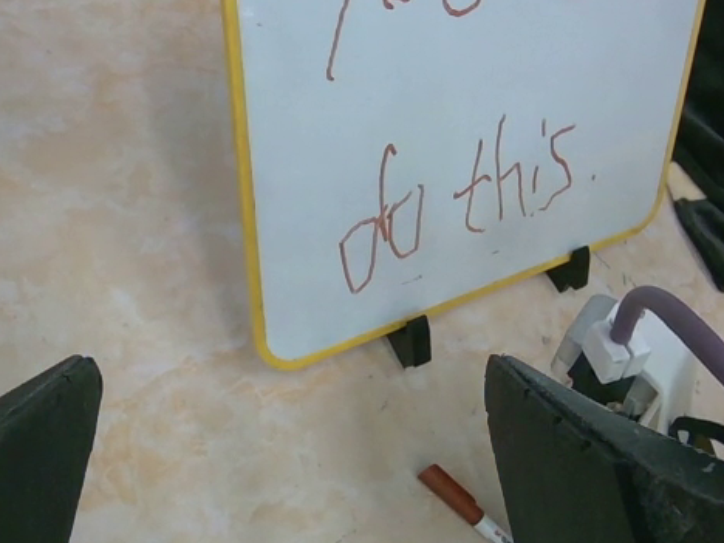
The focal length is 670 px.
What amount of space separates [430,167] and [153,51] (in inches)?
9.85

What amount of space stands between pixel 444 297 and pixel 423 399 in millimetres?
65

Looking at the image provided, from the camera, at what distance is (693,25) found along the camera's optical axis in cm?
47.0

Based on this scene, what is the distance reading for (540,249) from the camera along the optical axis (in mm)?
468

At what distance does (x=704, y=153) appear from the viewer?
61.8 centimetres

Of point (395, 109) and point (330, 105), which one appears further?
point (395, 109)

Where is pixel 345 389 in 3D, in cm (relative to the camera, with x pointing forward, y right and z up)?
(40.6, -1.1, -7.1)

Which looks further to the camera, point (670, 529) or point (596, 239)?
point (596, 239)

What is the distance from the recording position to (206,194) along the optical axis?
0.44 metres

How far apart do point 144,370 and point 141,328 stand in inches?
1.04

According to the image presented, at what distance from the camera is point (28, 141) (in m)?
0.42

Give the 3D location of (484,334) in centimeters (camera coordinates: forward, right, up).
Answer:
(46.5, 8.2, -4.3)

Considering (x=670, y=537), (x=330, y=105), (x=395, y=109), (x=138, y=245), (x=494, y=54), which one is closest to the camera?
(x=670, y=537)

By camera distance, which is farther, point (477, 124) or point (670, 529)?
point (477, 124)

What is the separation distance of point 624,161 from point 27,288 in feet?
1.32

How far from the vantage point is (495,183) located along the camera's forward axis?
415mm

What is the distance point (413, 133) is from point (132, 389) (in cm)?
20.7

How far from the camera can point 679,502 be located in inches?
3.22

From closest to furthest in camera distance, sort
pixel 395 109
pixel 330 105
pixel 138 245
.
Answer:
1. pixel 330 105
2. pixel 395 109
3. pixel 138 245

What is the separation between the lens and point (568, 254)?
0.49m

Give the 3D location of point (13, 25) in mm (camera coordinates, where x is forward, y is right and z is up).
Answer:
(459, -252, 178)

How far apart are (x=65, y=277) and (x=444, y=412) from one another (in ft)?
0.80

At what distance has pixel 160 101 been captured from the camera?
0.47 metres
